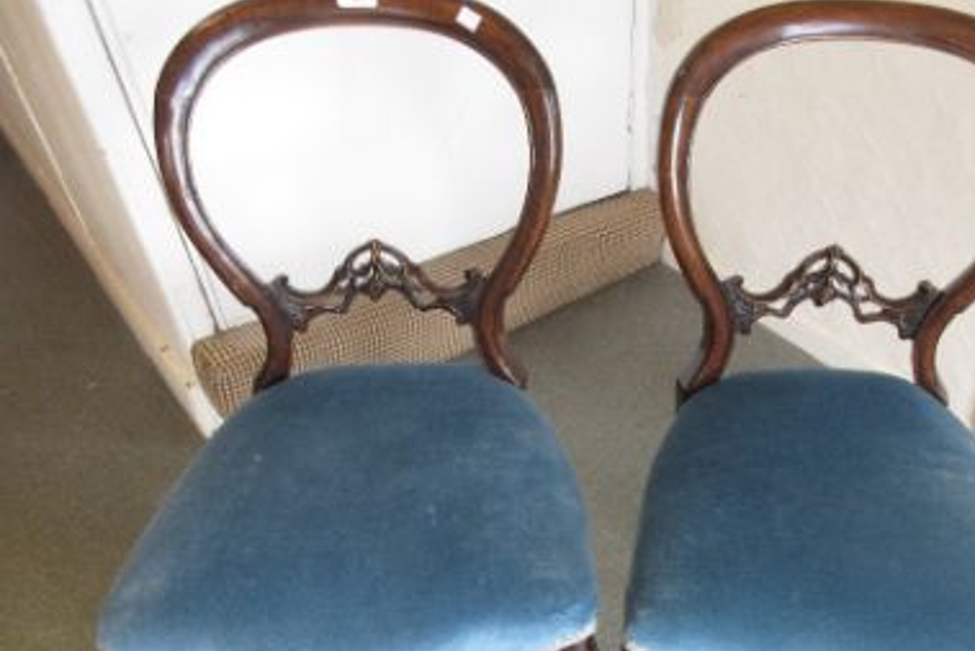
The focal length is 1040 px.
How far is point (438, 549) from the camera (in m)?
0.969
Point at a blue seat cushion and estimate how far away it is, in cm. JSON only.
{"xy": [361, 546], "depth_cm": 97.0}
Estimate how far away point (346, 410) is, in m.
1.124
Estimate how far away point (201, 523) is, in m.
0.992
